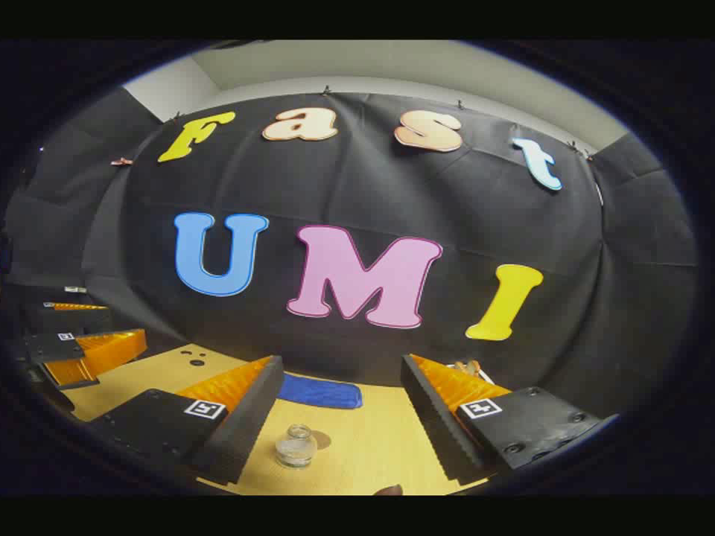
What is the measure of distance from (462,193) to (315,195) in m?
0.467

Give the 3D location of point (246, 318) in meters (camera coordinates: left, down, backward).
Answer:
(0.360, 0.189, -0.701)

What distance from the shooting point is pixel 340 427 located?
52.2 centimetres

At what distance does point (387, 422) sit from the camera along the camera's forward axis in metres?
0.572

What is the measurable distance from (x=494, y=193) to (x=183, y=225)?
3.519 feet

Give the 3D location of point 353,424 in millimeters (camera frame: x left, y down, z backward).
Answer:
(3, 510, -546)

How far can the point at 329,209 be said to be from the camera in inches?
27.10

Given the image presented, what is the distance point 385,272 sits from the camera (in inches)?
26.78

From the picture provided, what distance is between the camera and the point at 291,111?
0.711 metres

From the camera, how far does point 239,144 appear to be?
66.4cm

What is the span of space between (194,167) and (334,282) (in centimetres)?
71.6

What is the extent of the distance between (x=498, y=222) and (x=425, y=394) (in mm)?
768

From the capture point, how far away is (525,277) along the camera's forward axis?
2.249 ft

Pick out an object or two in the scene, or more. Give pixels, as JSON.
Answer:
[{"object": "small clear glass bottle", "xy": [296, 445]}]

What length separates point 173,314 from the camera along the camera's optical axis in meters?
0.686
